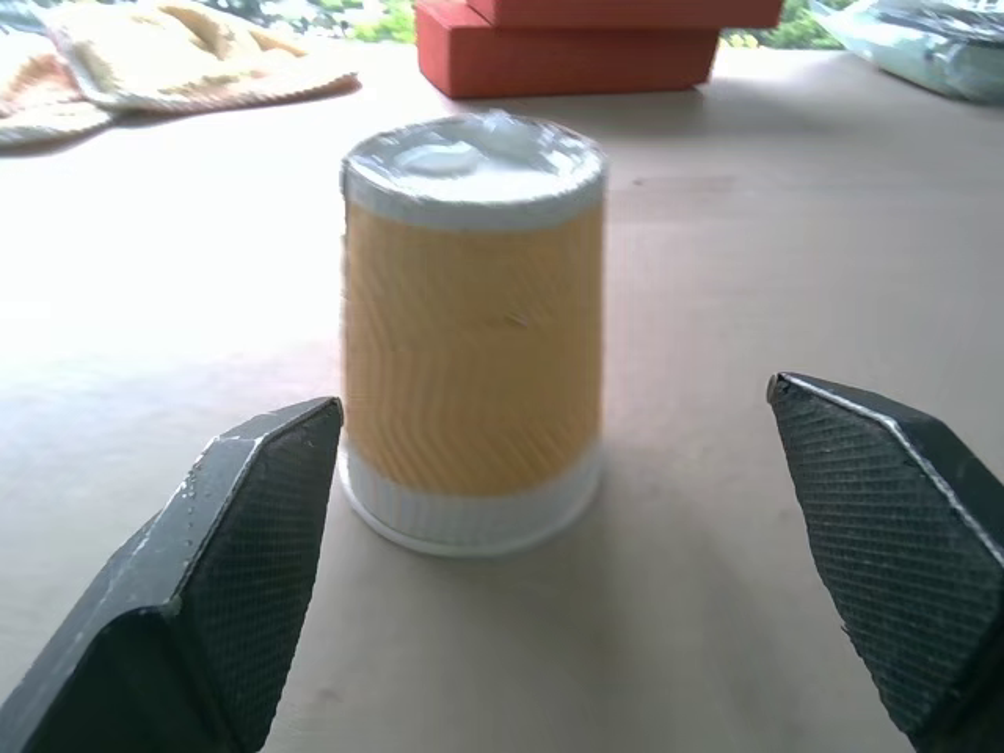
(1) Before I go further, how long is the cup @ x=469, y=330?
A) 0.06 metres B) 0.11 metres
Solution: B
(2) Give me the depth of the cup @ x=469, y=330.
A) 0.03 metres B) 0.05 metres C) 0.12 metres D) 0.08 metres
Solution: C
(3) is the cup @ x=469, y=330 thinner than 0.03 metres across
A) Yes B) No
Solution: B
